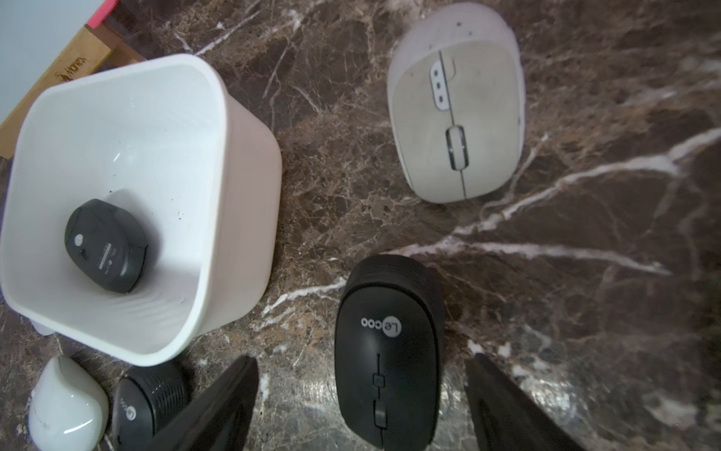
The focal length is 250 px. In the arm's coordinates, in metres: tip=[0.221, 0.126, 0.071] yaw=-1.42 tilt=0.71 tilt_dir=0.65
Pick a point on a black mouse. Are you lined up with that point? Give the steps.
Black mouse: at (391, 318)
Where the gripper would land if lowered straight down: (384, 345)
Error right in the picture ≈ 0.004 m
Error up in the picture ≈ 0.013 m
Picture right, in the arm's axes = (cos(yaw), sin(yaw)) = (cos(-1.42), sin(-1.42)) = (0.150, -0.989)
Picture up, in the arm's axes = (-sin(yaw), cos(yaw)) = (0.989, 0.150)
Move = error right × picture right + error up × picture up = 0.004 × (0.150, -0.989) + 0.013 × (0.989, 0.150) = (0.013, -0.002) m
Goal = tip + move = (0.221, 0.126) + (0.013, -0.002) = (0.234, 0.124) m
Length of the move = √(0.013² + (-0.002)²) = 0.013 m
Lined up (within 0.02 m)? 0.013 < 0.02, so yes
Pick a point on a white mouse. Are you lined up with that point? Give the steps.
White mouse: at (456, 87)
Where the gripper would land if lowered straight down: (384, 345)
Error right in the picture ≈ 0.038 m
Error up in the picture ≈ 0.113 m
Picture right, in the arm's axes = (cos(yaw), sin(yaw)) = (cos(-1.42), sin(-1.42)) = (0.150, -0.989)
Picture up, in the arm's axes = (-sin(yaw), cos(yaw)) = (0.989, 0.150)
Move = error right × picture right + error up × picture up = 0.038 × (0.150, -0.989) + 0.113 × (0.989, 0.150) = (0.117, -0.021) m
Goal = tip + move = (0.221, 0.126) + (0.117, -0.021) = (0.338, 0.105) m
Length of the move = √(0.117² + (-0.021)²) = 0.119 m
Lined up (within 0.02 m)? 0.119 ≥ 0.02, so no
